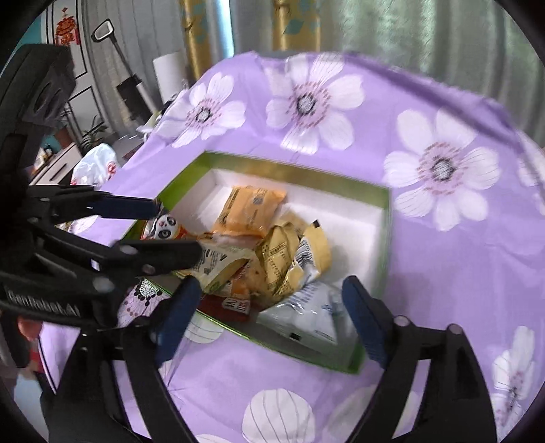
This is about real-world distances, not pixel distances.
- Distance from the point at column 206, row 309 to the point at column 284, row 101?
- about 39.3 centimetres
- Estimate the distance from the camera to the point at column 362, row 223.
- about 26.8 centimetres
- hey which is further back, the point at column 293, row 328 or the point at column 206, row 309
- the point at column 206, row 309
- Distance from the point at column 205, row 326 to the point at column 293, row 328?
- about 10.3 centimetres
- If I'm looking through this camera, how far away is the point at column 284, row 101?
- about 37.6 centimetres
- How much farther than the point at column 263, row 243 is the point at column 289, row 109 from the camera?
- about 16.2 centimetres
